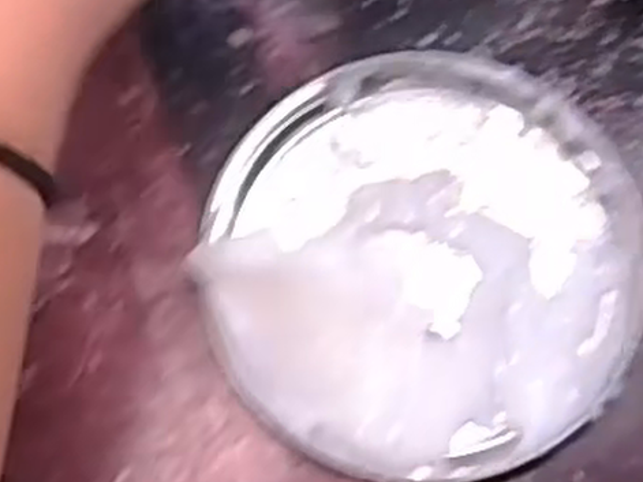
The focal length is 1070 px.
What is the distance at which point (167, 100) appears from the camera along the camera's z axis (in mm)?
345

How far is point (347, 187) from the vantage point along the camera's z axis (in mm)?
337

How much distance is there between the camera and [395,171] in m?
0.338

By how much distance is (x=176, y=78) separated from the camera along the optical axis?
34.7cm

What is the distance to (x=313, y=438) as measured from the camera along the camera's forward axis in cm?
30.2

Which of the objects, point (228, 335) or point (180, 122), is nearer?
point (228, 335)

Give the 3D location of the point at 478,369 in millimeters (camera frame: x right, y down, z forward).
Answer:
(46, 37, 311)

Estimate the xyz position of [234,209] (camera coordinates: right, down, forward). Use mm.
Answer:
(-27, -10, 327)

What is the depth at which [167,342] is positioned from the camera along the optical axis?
324mm

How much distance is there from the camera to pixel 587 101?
34.4cm

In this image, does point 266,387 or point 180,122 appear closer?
point 266,387

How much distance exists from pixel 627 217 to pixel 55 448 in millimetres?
184

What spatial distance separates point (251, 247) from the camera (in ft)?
1.012

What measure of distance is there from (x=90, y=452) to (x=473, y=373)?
114mm

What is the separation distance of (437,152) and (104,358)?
0.401ft

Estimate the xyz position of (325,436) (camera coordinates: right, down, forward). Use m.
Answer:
(0.001, 0.055, 0.301)

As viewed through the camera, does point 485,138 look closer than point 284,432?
No

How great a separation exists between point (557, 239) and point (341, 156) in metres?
0.072

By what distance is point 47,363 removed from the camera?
0.321 m

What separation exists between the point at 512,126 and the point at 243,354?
0.113 metres

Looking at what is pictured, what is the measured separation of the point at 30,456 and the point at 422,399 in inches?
4.55
